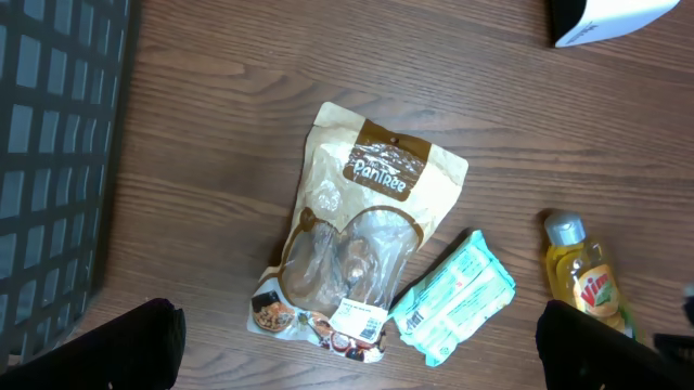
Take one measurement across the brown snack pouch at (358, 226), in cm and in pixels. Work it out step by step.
Physical size ≈ 21.6 cm
Edge pixels: (312, 342), (396, 133)
Size in pixels = √((396 - 312)² + (342 - 133)²) = 225 px
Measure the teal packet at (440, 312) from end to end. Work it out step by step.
Physical size ≈ 12.0 cm
Edge pixels: (407, 343), (498, 261)
Size in pixels = √((498 - 407)² + (343 - 261)²) = 122 px
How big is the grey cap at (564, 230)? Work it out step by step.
Physical size ≈ 3.5 cm
Edge pixels: (558, 211), (570, 244)
Size in pixels = √((570 - 558)² + (244 - 211)²) = 35 px
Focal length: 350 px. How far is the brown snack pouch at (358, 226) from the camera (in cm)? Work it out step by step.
Depth = focal length · physical size / size in pixels = 350 · 21.6 / 225 = 33.6 cm
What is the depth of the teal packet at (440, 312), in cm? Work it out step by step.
Depth = focal length · physical size / size in pixels = 350 · 12.0 / 122 = 34.4 cm
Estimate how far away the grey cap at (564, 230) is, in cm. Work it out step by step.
Depth = focal length · physical size / size in pixels = 350 · 3.5 / 35 = 35.0 cm
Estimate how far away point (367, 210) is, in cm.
33.3
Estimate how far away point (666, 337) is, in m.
0.326
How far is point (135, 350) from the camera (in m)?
0.077
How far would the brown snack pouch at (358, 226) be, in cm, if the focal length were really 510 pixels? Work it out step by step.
Depth = focal length · physical size / size in pixels = 510 · 21.6 / 225 = 49.0 cm
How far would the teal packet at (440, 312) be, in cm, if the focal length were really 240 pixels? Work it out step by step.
Depth = focal length · physical size / size in pixels = 240 · 12.0 / 122 = 23.6 cm
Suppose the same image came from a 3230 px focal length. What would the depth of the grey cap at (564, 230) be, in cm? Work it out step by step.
Depth = focal length · physical size / size in pixels = 3230 · 3.5 / 35 = 323.0 cm
